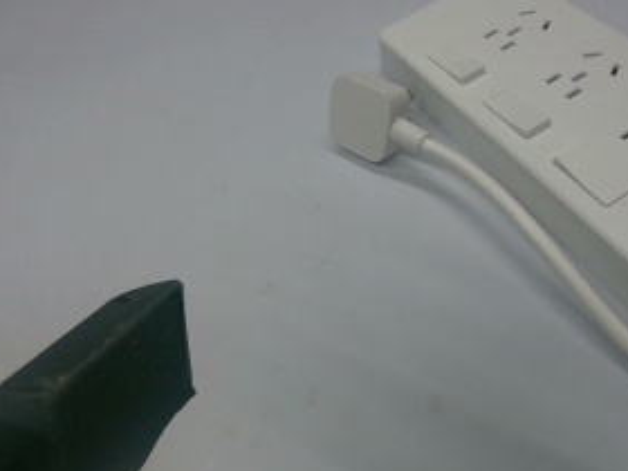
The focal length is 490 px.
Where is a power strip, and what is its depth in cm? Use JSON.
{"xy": [617, 144], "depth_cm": 19.5}
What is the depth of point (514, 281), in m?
0.200
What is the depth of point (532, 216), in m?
0.212
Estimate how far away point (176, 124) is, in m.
0.285
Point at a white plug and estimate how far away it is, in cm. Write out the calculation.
Location: (366, 111)
Edges: (352, 154), (376, 74)
Span in pixels = √((376 − 352)² + (154 − 74)²) = 84 px
Actual span ≈ 3.8 cm
Distance from the camera = focal length × actual span / span in pixels = 490 × 3.8 / 84 = 22.2 cm
